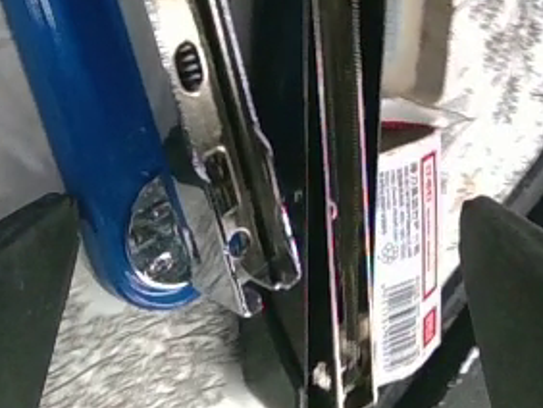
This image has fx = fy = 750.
What is the distance between the camera and the spot at pixel (114, 108)? (in cm) Roughly is fine.
14
Estimate the true distance between the spot at pixel (457, 76) and the spot at pixel (349, 97). (in cm) Roughly is fine.
9
How far would I have to move to get from the spot at pixel (114, 108) to the spot at pixel (301, 210) in a straight line? (in cm) Roughly is fine.
5
From the camera's point of view, is the spot at pixel (349, 97) or the spot at pixel (540, 37) farther away?
spot at pixel (540, 37)
The spot at pixel (309, 172): more than 30 cm from the lens or not? True or false?
False.
How far does the spot at pixel (457, 76) lie from the point of view of this shot? (in cm) Roughly is fine.
23
